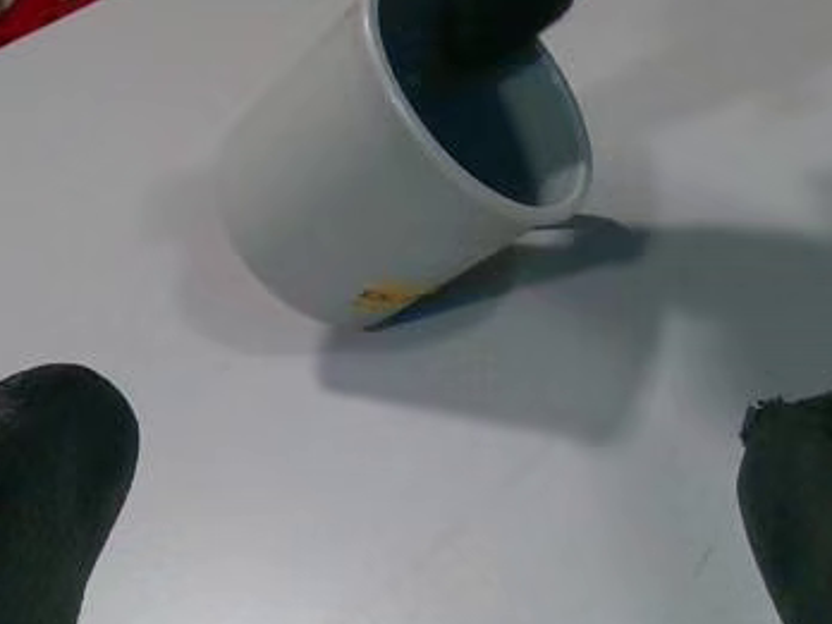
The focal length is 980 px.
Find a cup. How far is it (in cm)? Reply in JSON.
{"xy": [383, 166], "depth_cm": 24.0}
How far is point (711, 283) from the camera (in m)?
0.284
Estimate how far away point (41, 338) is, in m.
0.344
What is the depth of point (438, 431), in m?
0.266
